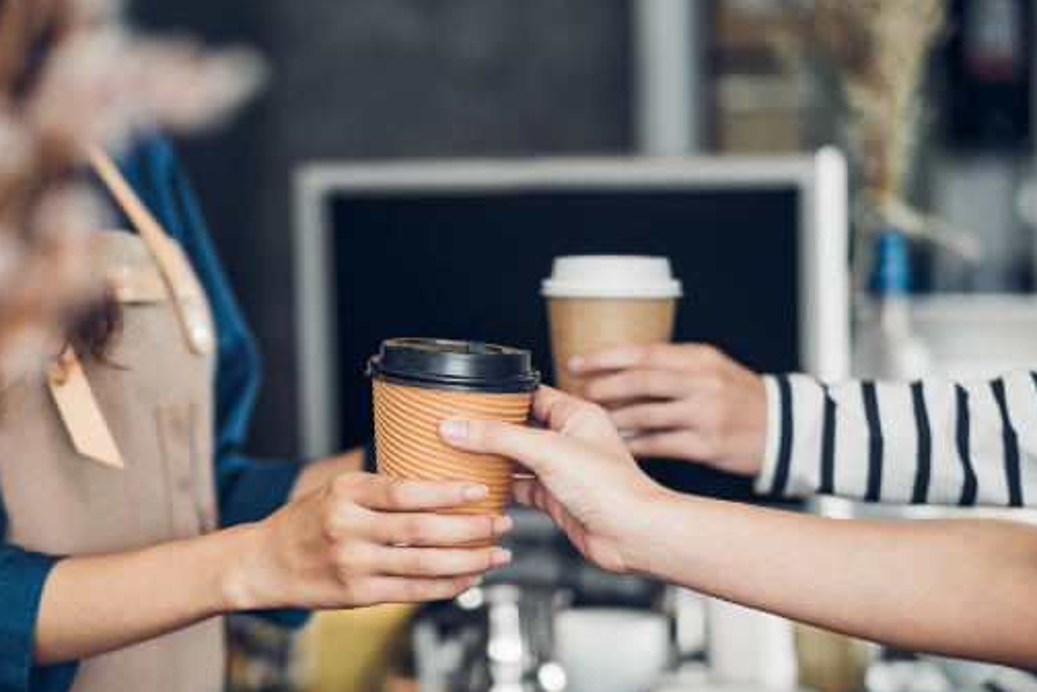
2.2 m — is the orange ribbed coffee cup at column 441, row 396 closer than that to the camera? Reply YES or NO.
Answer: YES.
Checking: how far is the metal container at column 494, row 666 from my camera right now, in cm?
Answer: 147.4 cm.
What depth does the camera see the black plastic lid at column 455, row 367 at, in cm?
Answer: 100.9 cm.
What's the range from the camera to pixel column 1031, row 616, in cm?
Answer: 102.1 cm.
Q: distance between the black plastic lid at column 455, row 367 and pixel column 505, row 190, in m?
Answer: 0.724 m.
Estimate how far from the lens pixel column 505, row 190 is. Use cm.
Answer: 170.2 cm.
